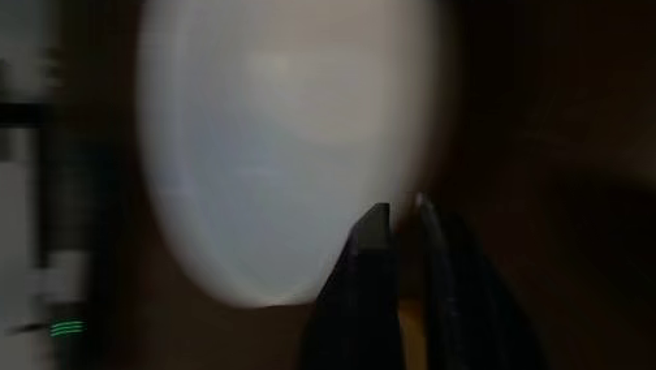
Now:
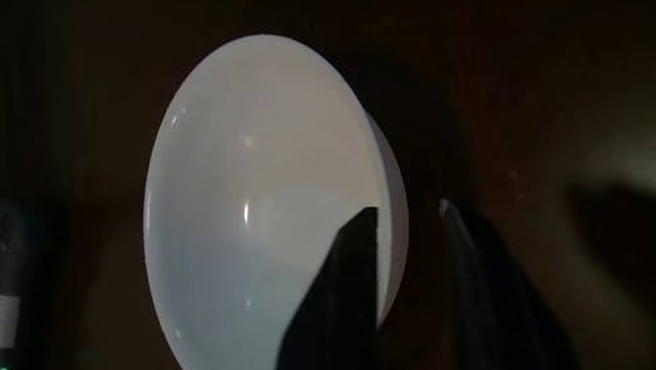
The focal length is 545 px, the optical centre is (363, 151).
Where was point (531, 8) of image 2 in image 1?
out of view
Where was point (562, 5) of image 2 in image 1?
out of view
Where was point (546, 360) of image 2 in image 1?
on the gripper
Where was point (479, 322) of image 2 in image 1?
on the gripper
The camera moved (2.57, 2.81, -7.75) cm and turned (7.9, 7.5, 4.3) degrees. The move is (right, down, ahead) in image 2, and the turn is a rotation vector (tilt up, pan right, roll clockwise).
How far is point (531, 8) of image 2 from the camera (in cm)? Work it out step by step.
Same point in image 1: out of view, so can't triangulate
Estimated depth ≈ 18.4 cm
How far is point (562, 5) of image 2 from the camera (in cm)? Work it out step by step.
Same point in image 1: out of view, so can't triangulate
Estimated depth ≈ 17.7 cm
